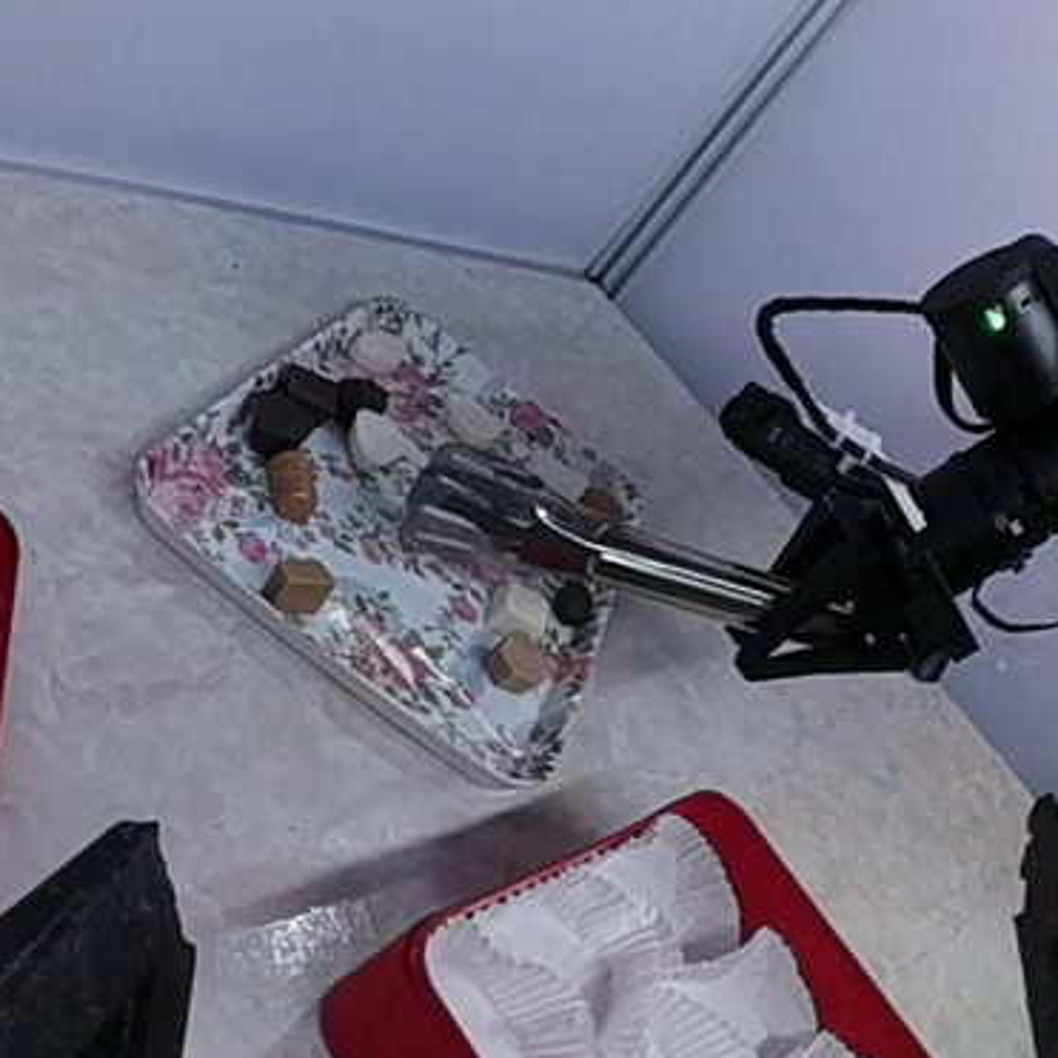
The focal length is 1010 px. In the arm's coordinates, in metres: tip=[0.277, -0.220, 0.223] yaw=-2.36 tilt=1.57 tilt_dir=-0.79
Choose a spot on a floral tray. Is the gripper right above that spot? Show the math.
Floral tray: pixel (397, 637)
Spot straight below the gripper: below the picture
Gap right in the picture ≈ 0.048 m
Gap up in the picture ≈ 0.268 m
Picture right, in the arm's axes = (cos(yaw), sin(yaw)) = (cos(-2.36), sin(-2.36)) = (-0.710, -0.704)
Picture up, in the arm's axes = (-sin(yaw), cos(yaw)) = (0.704, -0.710)
Move = gap right × picture right + gap up × picture up = 0.048 × (-0.710, -0.704) + 0.268 × (0.704, -0.710) = (0.155, -0.224) m
New position = tip + move = (0.277, -0.220) + (0.155, -0.224) = (0.432, -0.444) m
Length of the move = √(0.155² + (-0.224)²) = 0.272 m
Lined up (within 0.02 m)? 0.272 ≥ 0.02, so no
